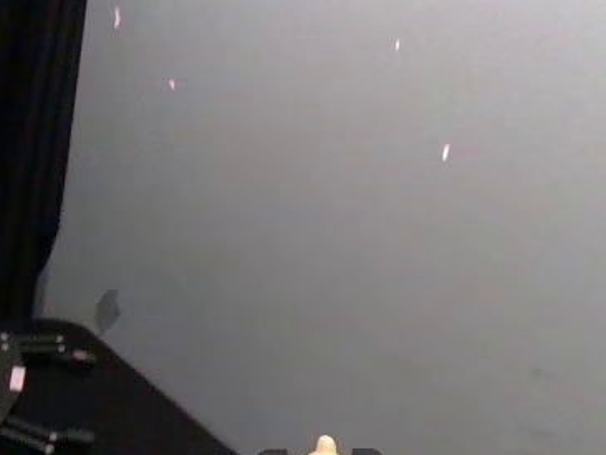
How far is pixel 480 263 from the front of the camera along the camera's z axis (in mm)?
510

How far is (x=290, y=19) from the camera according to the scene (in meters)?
0.69

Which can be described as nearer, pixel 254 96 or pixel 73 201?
pixel 254 96

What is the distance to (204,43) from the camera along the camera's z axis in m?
0.80

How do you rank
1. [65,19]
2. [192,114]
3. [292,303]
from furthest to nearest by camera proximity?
[65,19] > [192,114] > [292,303]

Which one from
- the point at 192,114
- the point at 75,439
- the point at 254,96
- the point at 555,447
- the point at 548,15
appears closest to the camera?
the point at 75,439

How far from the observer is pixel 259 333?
2.259 ft

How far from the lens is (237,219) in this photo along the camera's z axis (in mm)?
728

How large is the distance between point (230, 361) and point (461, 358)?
11.47 inches

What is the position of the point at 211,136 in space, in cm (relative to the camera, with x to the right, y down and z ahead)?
(-10.9, -10.7, 77.5)

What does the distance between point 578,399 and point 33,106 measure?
2.851 ft

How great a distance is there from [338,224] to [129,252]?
383 mm

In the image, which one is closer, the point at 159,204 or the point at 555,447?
the point at 555,447

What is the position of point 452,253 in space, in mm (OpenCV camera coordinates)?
(121, 22, 529)

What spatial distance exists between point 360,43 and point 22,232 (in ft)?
2.17

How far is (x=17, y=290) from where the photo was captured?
3.393ft

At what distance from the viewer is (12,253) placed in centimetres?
101.4

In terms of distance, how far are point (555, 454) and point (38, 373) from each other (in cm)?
58.5

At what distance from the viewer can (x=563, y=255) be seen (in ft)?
1.52

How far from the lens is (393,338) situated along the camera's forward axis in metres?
0.56

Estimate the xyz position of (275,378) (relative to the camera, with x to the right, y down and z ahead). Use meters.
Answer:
(-0.028, 0.155, 0.664)

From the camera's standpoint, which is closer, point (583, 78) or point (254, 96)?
point (583, 78)

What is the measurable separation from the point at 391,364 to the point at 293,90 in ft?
0.97
